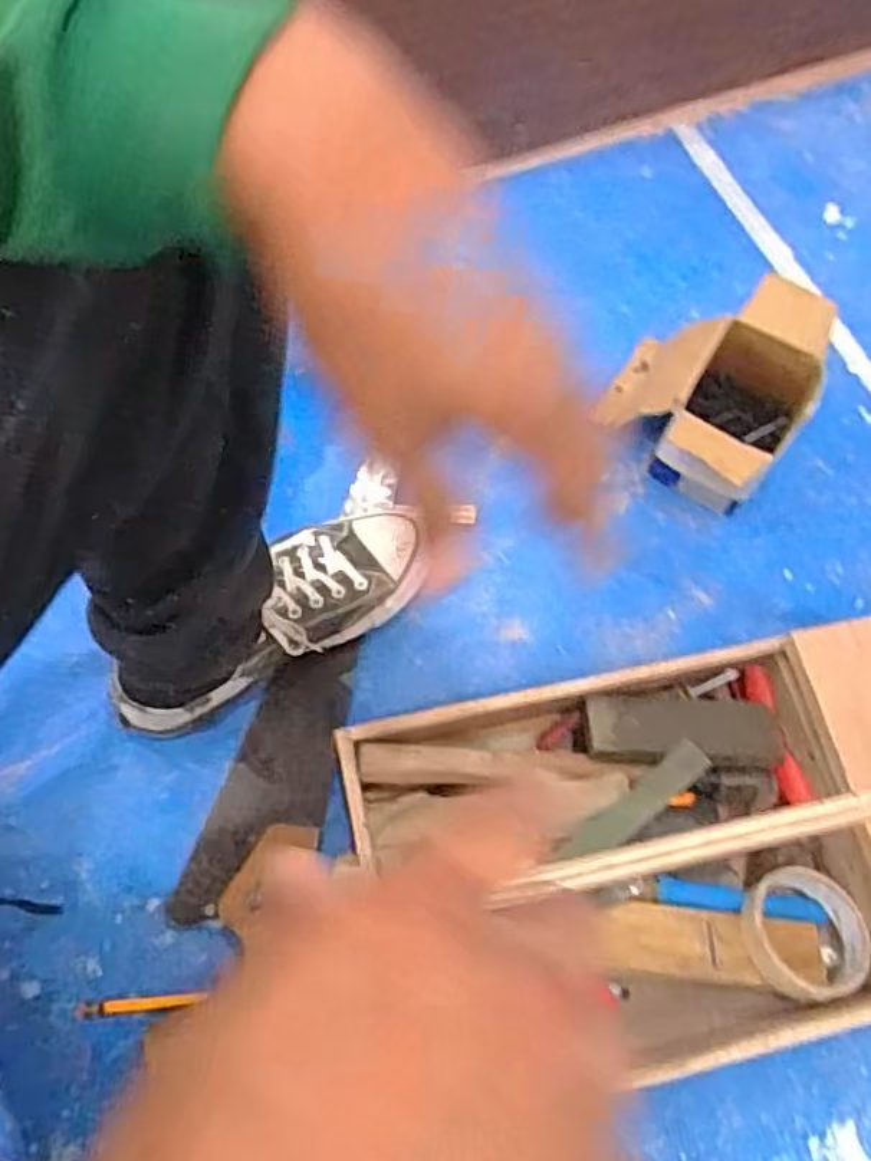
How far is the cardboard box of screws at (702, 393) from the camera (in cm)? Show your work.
Edges: (797, 285), (653, 476)
Physical span ≈ 21.6 cm
Span in the image = √((797 - 653)² + (476 - 285)²) = 239 px
Focal length ≈ 850 px
Distance from the camera = focal length · physical span / span in the image = 850 · 21.6 / 239 = 76.8 cm
